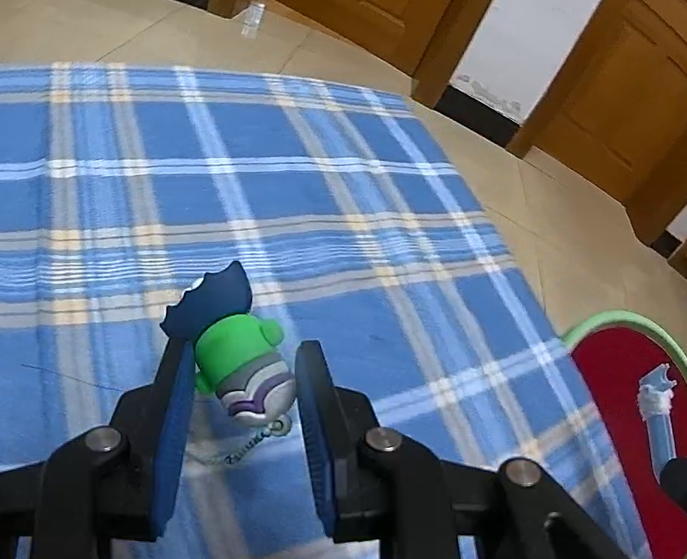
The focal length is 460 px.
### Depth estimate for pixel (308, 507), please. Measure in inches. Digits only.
6.1

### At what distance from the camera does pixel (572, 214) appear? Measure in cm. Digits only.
172.1

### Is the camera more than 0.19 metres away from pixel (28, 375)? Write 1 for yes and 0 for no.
0

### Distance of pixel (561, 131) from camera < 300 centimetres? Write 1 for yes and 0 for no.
1

